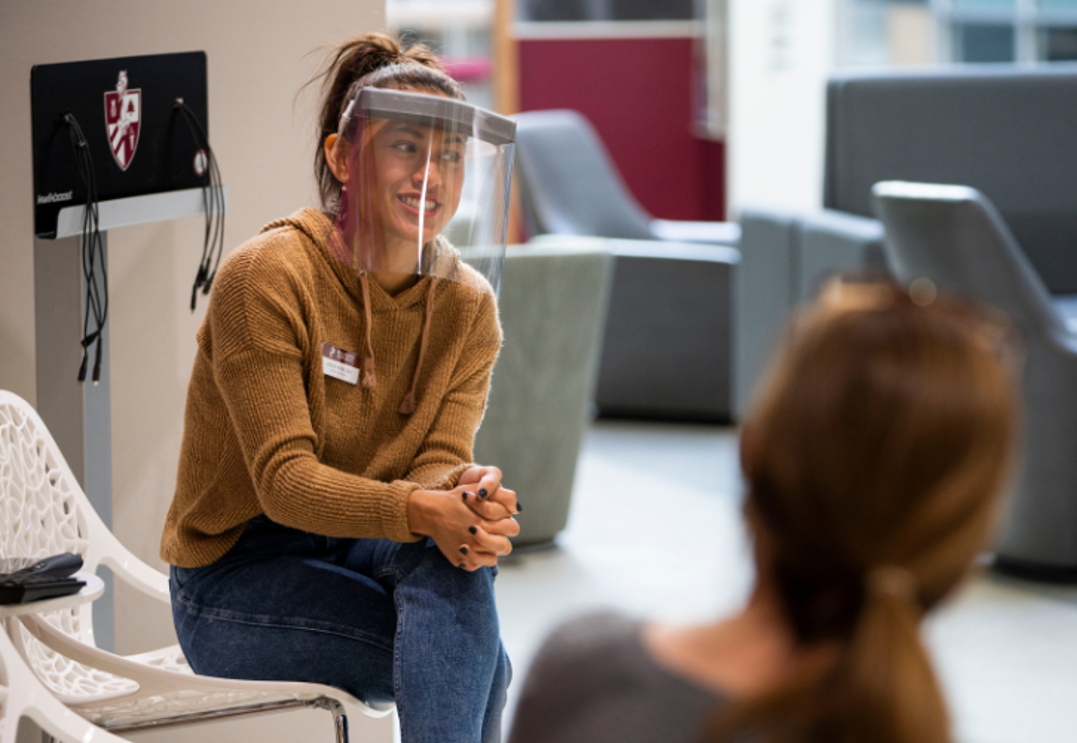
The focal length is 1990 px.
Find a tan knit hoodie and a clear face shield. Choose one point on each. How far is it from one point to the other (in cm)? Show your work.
Tan knit hoodie: pixel (315, 412), depth ≈ 252.5 cm
Clear face shield: pixel (424, 187), depth ≈ 254.9 cm
Offset in the image plane ≈ 31.7 cm
Depth offset = 254.9 - 252.5 = 2.4 cm
Straight-line distance = sqrt(offset in the image plane^2 + depth offset^2) = sqrt(31.7^2 + 2.4^2) = 31.8 cm
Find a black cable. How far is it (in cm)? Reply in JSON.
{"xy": [91, 256], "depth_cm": 268.5}
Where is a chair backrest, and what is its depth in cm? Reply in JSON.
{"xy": [547, 372], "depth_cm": 399.6}
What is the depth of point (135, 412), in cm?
292.8
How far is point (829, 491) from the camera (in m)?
1.774
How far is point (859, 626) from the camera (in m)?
1.777
